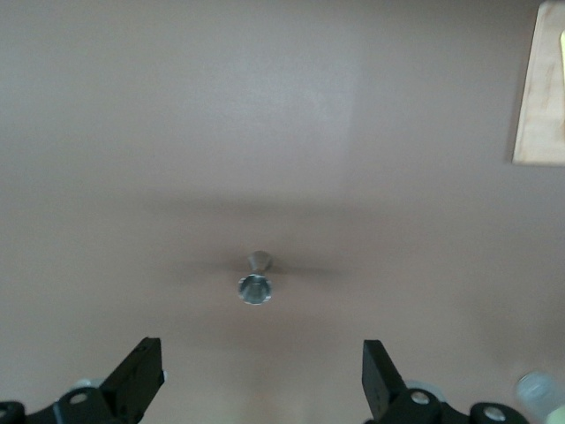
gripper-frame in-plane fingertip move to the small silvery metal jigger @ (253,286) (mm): 37 left, 72 down
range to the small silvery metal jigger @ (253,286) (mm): 504
